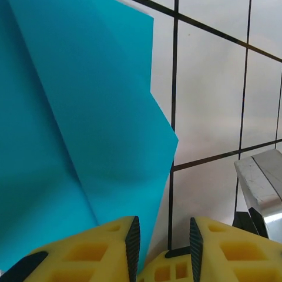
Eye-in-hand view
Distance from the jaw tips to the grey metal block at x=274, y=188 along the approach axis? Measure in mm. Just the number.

10

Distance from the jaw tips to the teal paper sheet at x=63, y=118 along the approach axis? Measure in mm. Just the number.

27

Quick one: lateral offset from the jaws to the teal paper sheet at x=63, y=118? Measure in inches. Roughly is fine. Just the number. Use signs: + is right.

-2

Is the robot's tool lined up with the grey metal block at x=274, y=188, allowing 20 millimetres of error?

no

